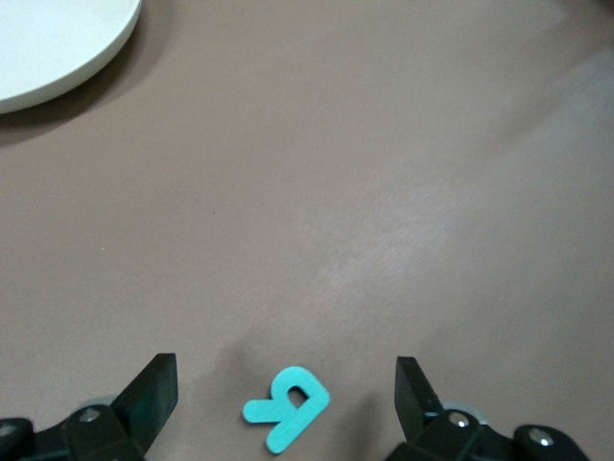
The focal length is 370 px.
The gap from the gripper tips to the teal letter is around 0.014 m.
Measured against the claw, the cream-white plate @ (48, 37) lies left.
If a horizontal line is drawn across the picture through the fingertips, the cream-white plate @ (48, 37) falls above it.
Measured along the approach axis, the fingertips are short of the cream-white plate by 0.101 m.
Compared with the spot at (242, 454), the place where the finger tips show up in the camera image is higher.
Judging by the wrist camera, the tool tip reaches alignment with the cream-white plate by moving up.
